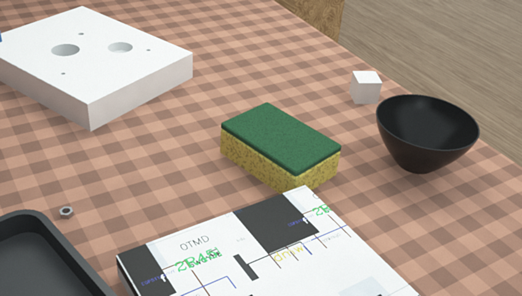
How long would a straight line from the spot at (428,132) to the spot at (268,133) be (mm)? 168
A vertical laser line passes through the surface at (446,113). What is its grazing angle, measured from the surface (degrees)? 22
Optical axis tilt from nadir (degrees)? 54
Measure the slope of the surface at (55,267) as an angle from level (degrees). 0
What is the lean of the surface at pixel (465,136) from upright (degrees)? 27
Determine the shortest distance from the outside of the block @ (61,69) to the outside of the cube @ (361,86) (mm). 181
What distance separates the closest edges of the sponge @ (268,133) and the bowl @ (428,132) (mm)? 40
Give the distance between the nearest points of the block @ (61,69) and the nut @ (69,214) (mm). 114
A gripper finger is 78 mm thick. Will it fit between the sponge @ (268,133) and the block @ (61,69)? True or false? true
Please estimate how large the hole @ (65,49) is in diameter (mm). 30
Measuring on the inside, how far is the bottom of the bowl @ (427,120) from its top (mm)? 46
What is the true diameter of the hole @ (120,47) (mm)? 28
